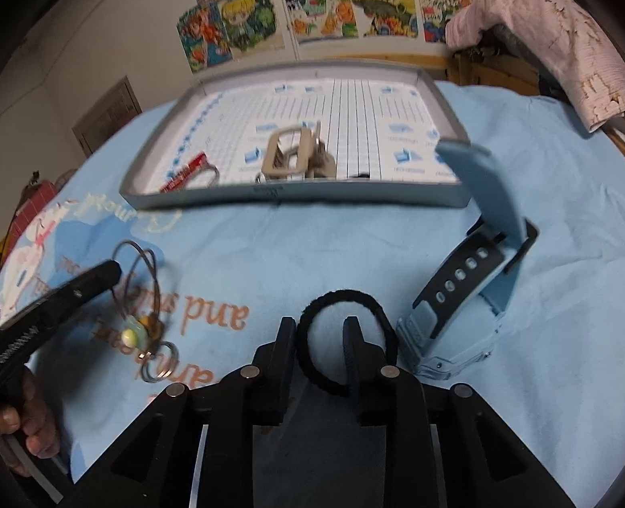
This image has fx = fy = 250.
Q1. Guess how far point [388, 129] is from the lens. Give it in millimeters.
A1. about 233 millimeters

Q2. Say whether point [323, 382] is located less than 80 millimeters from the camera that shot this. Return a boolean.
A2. false

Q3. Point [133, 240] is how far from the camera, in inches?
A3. about 8 inches

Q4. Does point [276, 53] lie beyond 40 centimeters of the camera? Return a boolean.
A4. true

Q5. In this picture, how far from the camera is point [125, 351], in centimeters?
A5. about 13 centimeters

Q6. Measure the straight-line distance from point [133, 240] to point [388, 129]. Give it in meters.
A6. about 0.28 meters

